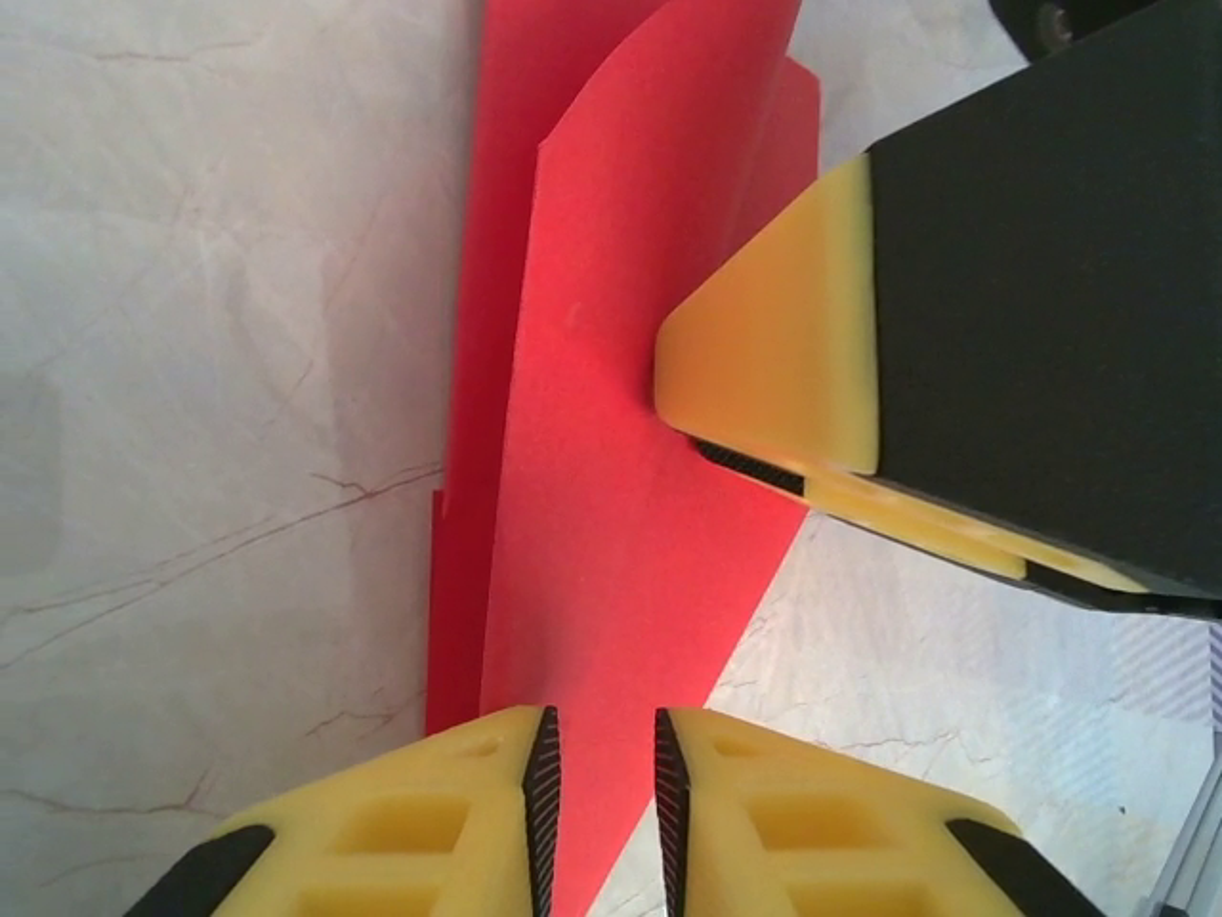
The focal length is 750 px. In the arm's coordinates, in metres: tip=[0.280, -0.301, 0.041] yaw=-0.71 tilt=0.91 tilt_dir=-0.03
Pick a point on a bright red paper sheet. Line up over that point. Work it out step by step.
Bright red paper sheet: pixel (604, 564)
Spot straight below the gripper: (505, 713)
Gap right in the picture: about 0.018 m
Gap up in the picture: about 0.021 m
Picture right, in the arm's axes = (cos(yaw), sin(yaw)) = (cos(-0.71), sin(-0.71)) = (0.758, -0.652)
Picture up, in the arm's axes = (-sin(yaw), cos(yaw)) = (0.652, 0.758)
Move = gap right * picture right + gap up * picture up = 0.018 * (0.758, -0.652) + 0.021 * (0.652, 0.758) = (0.027, 0.004) m
Goal = tip + move = (0.280, -0.301) + (0.027, 0.004) = (0.307, -0.297) m
Distance to move = sqrt(0.027^2 + 0.004^2) = 0.027 m
Lined up already (within 0.02 m)? 0.027 >= 0.02, so no
